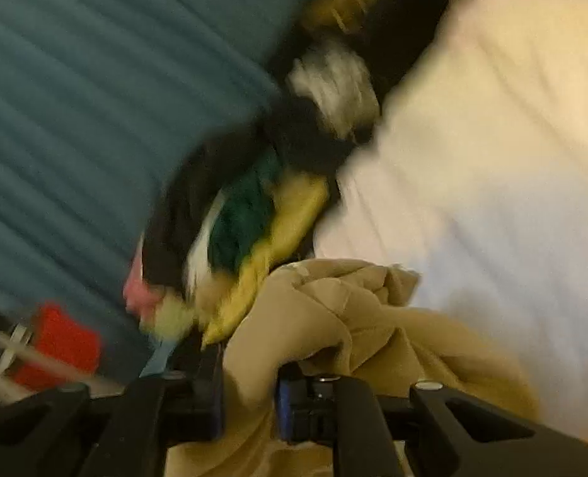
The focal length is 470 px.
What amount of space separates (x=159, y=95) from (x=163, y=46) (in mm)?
165

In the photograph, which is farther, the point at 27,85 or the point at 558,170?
the point at 27,85

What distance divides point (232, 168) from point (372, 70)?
1.366 feet

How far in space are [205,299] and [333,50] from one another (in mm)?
844

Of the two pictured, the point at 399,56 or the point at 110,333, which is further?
the point at 110,333

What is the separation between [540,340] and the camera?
0.287m

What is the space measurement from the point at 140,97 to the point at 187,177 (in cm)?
45.0

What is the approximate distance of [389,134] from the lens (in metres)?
0.531

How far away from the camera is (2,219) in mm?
1305

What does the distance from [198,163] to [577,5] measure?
943mm

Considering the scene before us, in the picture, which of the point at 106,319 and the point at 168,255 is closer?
the point at 168,255

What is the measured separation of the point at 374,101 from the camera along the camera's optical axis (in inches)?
43.85

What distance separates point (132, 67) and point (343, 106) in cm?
71.1

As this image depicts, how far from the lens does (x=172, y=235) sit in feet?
3.724

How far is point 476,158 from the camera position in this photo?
1.280ft

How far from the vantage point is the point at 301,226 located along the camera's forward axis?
107.7 centimetres

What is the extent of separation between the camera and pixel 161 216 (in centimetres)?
114.9

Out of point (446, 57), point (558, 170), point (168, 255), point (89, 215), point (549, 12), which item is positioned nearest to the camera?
point (558, 170)

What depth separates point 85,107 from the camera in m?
1.345

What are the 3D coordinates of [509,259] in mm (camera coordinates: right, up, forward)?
(162, -15, 325)

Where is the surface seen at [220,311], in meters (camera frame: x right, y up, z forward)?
(-0.180, -0.181, 1.145)

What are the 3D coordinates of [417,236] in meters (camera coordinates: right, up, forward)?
(0.115, 0.002, 0.425)

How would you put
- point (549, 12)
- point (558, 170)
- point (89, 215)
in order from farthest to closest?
point (89, 215), point (549, 12), point (558, 170)
